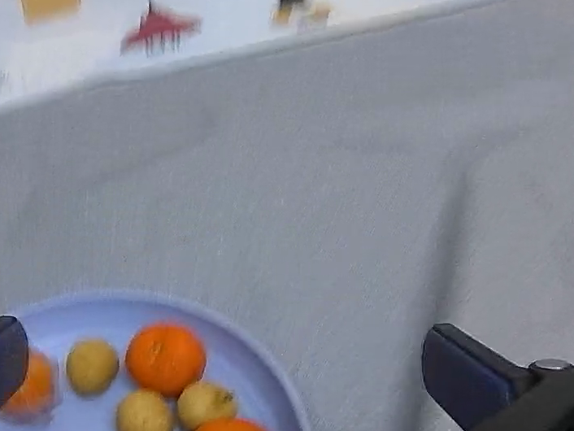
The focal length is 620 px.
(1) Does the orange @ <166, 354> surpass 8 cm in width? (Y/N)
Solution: N.
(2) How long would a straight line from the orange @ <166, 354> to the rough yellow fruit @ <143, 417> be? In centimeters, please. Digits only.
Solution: 3.3
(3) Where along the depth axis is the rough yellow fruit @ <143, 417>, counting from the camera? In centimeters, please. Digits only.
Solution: 26.3
